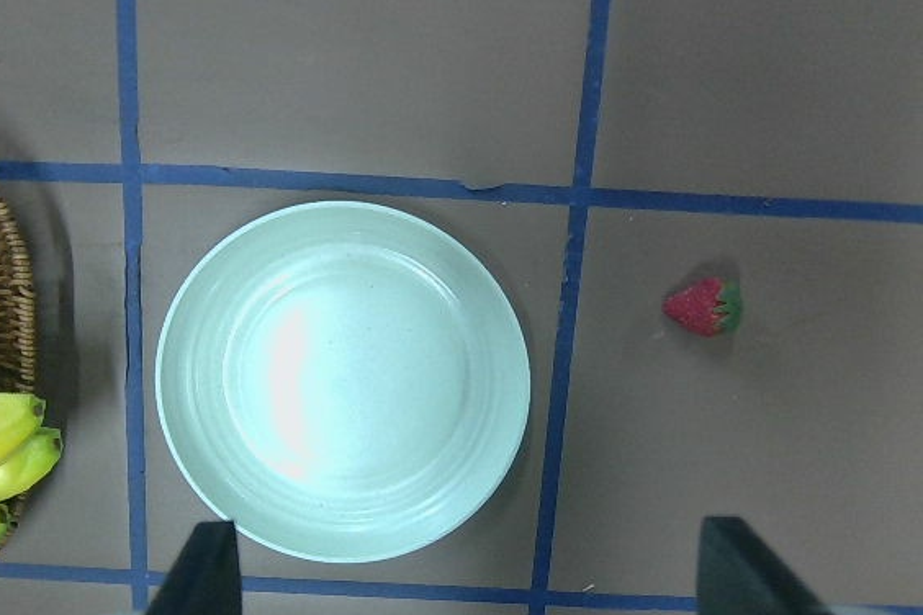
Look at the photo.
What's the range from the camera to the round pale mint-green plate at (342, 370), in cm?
42.2

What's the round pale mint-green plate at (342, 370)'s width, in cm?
19.8

